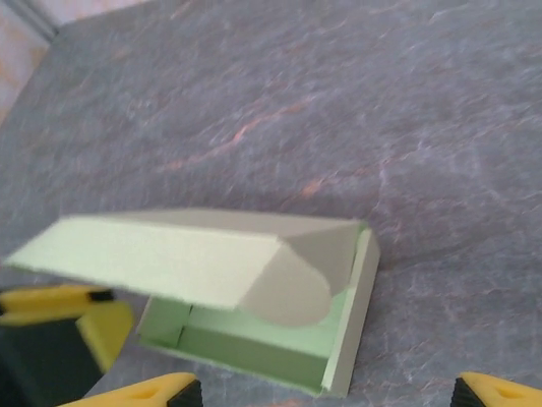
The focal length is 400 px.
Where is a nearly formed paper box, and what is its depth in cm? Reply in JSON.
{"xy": [257, 294], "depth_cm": 14.6}
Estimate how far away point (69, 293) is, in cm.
25.7
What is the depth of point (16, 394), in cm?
19.6
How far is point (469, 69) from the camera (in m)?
0.331
